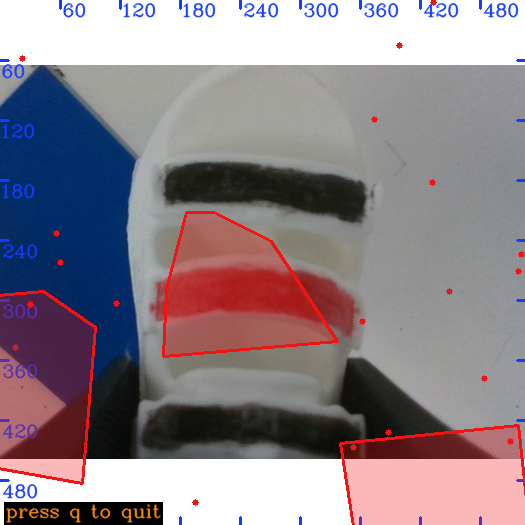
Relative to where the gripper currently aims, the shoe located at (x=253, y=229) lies 0.1 inches to the right and 1.8 inches up.
